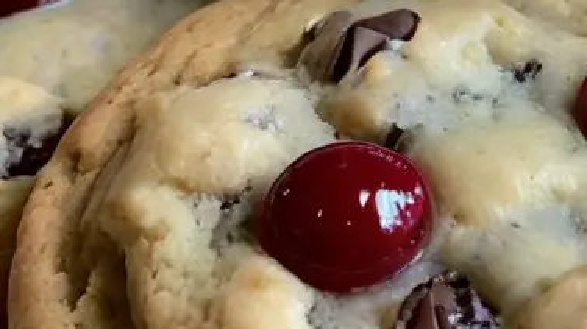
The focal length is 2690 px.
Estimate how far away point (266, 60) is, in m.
0.257
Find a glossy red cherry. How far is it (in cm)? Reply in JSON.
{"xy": [345, 217], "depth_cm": 22.7}
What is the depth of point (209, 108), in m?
0.243
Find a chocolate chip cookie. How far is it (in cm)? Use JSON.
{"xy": [503, 320], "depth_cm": 22.6}
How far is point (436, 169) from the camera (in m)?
0.237
